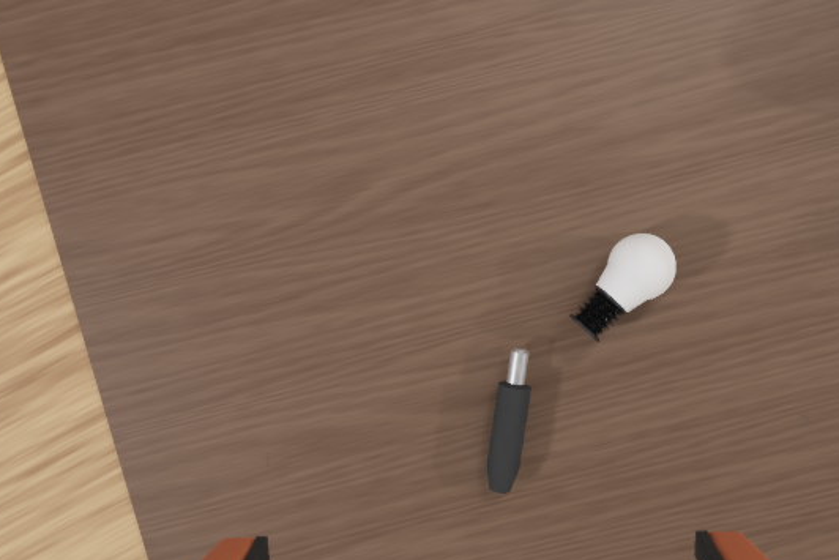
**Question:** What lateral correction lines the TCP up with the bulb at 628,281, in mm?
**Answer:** 41 mm right, more or less.

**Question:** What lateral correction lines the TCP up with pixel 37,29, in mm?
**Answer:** 129 mm left, more or less.

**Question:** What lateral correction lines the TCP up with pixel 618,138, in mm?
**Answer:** 42 mm right, more or less.

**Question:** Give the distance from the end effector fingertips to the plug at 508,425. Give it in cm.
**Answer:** approx 9 cm

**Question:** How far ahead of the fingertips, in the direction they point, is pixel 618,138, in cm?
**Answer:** Approx. 11 cm.

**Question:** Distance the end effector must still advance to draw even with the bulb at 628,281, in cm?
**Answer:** Still 9 cm.

